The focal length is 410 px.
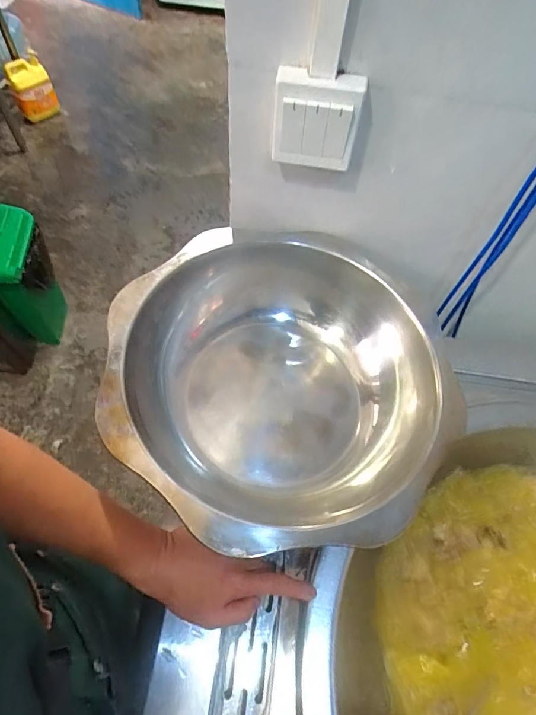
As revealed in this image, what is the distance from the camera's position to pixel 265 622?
46.0 centimetres

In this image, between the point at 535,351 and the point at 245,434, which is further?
the point at 535,351

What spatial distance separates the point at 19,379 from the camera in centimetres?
150.9

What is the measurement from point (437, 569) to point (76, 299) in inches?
63.70

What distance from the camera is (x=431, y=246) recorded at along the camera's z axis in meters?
0.537

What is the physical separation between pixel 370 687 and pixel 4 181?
249.2 cm

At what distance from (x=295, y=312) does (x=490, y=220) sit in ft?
0.867

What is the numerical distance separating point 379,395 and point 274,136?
30.1cm

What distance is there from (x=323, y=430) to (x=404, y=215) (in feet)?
0.932

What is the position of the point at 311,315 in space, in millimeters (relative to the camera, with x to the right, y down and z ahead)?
(57, -55, 543)

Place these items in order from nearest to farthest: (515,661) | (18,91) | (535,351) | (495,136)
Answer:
1. (495,136)
2. (515,661)
3. (535,351)
4. (18,91)

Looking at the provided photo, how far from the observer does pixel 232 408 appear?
1.762 feet

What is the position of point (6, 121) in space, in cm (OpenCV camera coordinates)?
(-130.9, -118.1, 207.1)

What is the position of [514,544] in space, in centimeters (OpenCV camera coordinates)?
(30.6, 23.1, 51.1)

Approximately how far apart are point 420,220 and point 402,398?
223mm

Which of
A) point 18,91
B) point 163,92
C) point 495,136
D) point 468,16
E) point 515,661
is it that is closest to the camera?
point 468,16

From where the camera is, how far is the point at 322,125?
0.406 metres

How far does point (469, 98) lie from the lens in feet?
1.264

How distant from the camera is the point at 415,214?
0.499 meters

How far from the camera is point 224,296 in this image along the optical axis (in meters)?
0.528

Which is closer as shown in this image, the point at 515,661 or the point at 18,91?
the point at 515,661

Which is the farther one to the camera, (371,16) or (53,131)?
(53,131)

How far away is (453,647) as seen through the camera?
0.495m
